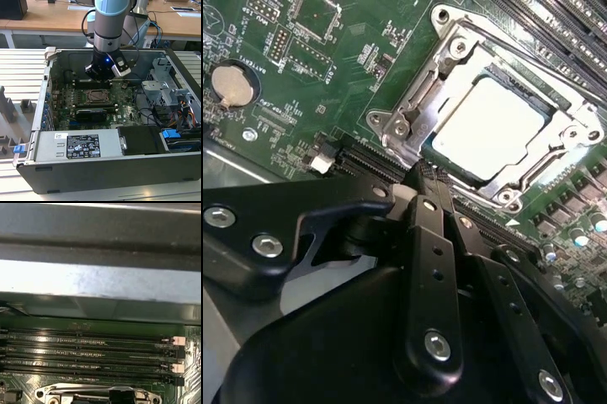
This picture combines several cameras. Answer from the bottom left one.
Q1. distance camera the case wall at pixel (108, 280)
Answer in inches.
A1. 1.8 in

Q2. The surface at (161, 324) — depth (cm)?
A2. 19.1 cm

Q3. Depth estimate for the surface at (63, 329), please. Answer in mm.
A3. 192 mm

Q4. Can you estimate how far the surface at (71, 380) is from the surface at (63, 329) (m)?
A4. 0.042 m

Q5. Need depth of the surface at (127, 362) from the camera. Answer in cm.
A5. 18.7 cm

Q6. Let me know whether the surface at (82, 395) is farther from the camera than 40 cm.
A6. no

